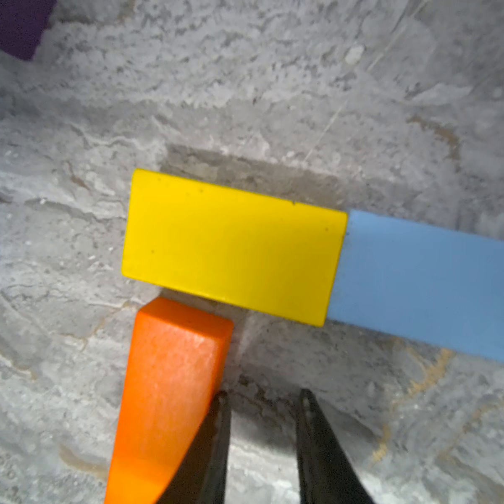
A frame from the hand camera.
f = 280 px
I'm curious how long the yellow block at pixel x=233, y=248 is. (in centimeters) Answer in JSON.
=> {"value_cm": 5.7}
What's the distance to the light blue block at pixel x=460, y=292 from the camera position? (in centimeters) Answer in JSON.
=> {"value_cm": 6.8}
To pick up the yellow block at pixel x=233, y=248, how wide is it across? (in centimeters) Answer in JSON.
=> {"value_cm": 2.8}
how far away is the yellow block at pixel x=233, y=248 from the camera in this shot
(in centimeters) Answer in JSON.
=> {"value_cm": 7.4}
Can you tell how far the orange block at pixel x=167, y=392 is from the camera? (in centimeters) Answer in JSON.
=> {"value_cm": 8.5}
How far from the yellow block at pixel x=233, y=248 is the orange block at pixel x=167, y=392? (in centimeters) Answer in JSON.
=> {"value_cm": 4.7}
